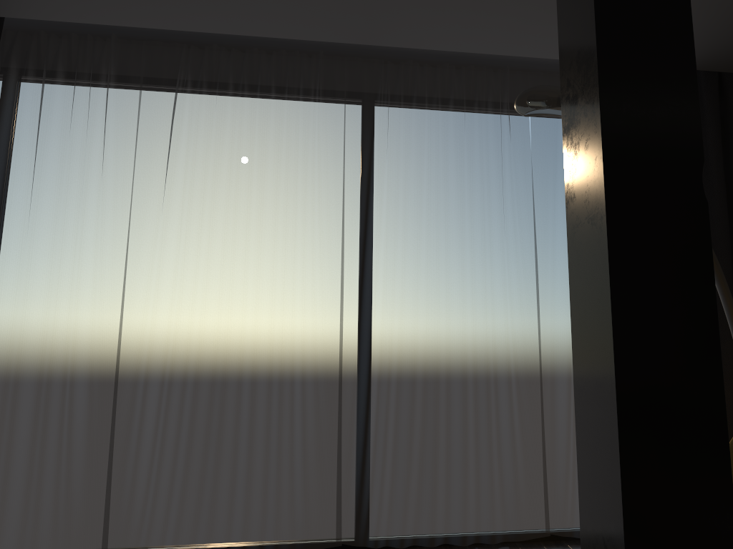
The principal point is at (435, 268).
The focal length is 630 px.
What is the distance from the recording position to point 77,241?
10.6 feet

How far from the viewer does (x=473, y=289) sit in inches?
140

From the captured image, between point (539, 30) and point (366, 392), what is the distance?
2.00 m

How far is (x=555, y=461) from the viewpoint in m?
3.42

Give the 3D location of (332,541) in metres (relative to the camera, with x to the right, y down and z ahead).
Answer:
(-0.52, 1.37, 3.15)

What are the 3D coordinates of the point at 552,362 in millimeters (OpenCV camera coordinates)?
(659, 529, 3544)

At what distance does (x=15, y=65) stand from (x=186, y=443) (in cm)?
218

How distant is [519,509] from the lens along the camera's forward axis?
332cm

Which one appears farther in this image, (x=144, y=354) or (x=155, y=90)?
(x=155, y=90)

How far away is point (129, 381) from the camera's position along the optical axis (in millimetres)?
3143

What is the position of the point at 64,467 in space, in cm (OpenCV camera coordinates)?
(-177, 95, 300)

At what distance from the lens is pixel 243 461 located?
3.14 metres

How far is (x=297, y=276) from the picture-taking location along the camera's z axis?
3.37m

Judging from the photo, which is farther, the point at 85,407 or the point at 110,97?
the point at 110,97

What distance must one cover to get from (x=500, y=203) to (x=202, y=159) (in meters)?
1.65

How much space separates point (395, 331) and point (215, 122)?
4.88 ft

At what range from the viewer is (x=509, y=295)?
3.56m

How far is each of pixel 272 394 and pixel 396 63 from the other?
2.01 m

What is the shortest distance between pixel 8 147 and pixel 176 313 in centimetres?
123

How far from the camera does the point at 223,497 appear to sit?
122 inches

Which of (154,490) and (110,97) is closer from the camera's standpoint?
(154,490)
